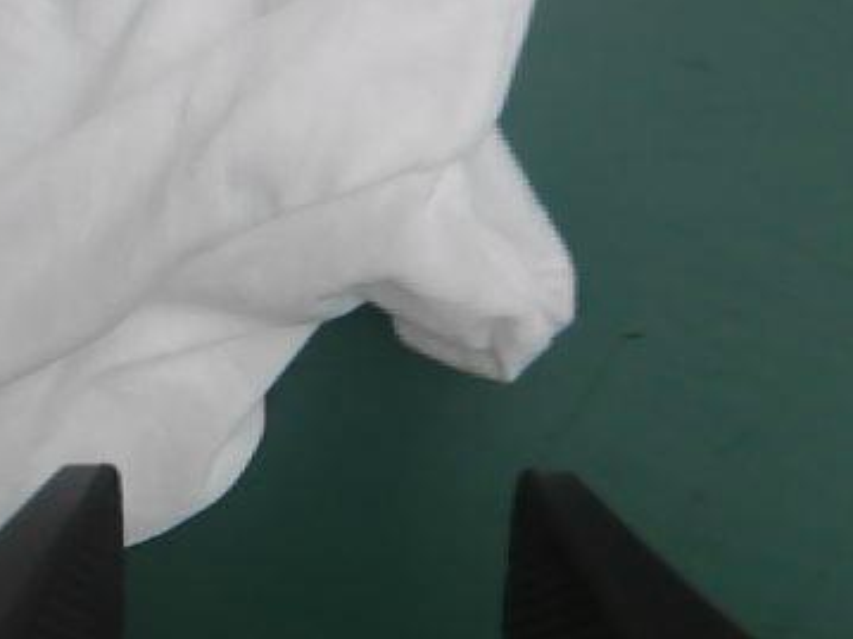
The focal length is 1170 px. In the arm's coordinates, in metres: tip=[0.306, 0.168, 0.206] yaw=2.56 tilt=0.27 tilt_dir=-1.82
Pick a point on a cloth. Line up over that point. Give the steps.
Cloth: at (5, 74)
Going straight down, the gripper lands at: (357, 342)
Offset right in the picture ≈ -0.070 m
Offset up in the picture ≈ 0.051 m
Picture right, in the arm's axes = (cos(yaw), sin(yaw)) = (cos(2.56), sin(2.56)) = (-0.836, 0.549)
Picture up, in the arm's axes = (-sin(yaw), cos(yaw)) = (-0.549, -0.836)
Move = offset right × picture right + offset up × picture up = -0.070 × (-0.836, 0.549) + 0.051 × (-0.549, -0.836) = (0.031, -0.081) m
New position = tip + move = (0.306, 0.168) + (0.031, -0.081) = (0.337, 0.087) m
Distance to move = √(0.031² + (-0.081)²) = 0.087 m
Lined up to begin with (within 0.02 m)? 0.087 ≥ 0.02, so no
